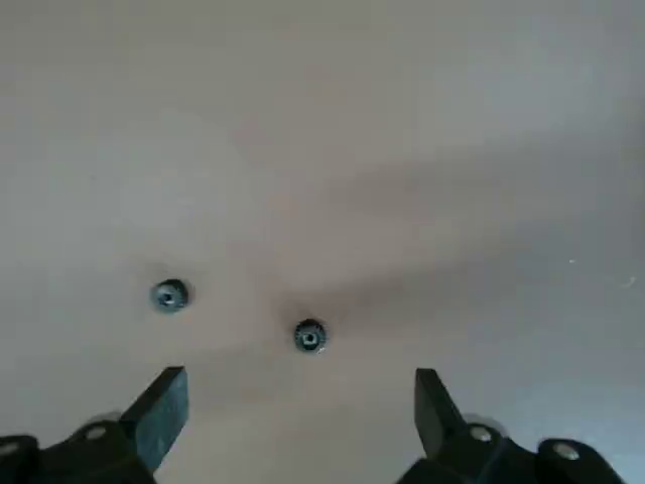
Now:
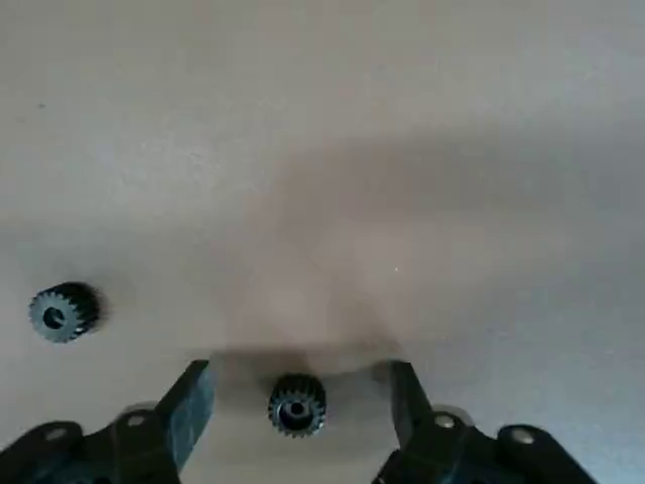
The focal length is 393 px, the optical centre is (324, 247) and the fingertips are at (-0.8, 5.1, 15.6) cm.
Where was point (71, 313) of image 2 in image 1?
[176, 295]
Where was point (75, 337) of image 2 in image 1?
[178, 309]
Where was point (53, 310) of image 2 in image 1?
[165, 294]
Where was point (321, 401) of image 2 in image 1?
[324, 331]
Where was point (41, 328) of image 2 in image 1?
[159, 305]
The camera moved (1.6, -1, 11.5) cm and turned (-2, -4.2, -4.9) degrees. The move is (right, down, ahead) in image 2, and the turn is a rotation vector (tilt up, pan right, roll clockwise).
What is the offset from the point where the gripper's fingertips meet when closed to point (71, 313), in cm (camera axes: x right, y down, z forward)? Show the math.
Match in image 1: (176, 295)
Lens distortion: small
With the camera's turn undone = (176, 295) rotated by (2, 4.2, 4.9) degrees = (206, 269)
Parallax in x = 206 - 71 = 135 px
Pixels from centre = 206 - 324 = -118 px
Depth = (focal length * move right - pixels from centre * move ahead) / parallax = (393 * 1.6 - (-118) * 11.5) / 135 = (628.8 - (-1357)) / 135 = 1985.8 / 135 = 14.7 cm
Right of the camera = (x - centre x) * depth / focal length = (71 - 324) * 14.7 / 393 = -9.5 cm
Down from the camera = (y - centre y) * depth / focal length = (313 - 247) * 14.7 / 393 = 2.5 cm
From the fingertips = (right, down, depth) - fingertips = (-9.5, 2.5, 14.7) - (-0.8, 5.1, 15.6) = (-8.7, -2.6, -0.9) cm
Would the fingertips close on that exact spot? no
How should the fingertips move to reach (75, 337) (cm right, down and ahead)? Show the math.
Match in image 1: (178, 309)
Lens distortion: small
With the camera's turn undone = (178, 309) rotated by (2, 4.2, 4.9) degrees = (206, 283)
Parallax in x = 206 - 75 = 131 px
Pixels from centre = 206 - 324 = -118 px
Depth = (focal length * move right - pixels from centre * move ahead) / parallax = (393 * 1.6 - (-118) * 11.5) / 131 = (628.8 - (-1357)) / 131 = 1985.8 / 131 = 15.2 cm
Right of the camera ≈ -9.8 cm
Down from the camera ≈ 3.5 cm
From the fingertips = (right, down, depth) - fingertips = (-9.8, 3.5, 15.2) - (-0.8, 5.1, 15.6) = (-9.0, -1.6, -0.4) cm
Would the fingertips close on that exact spot? no
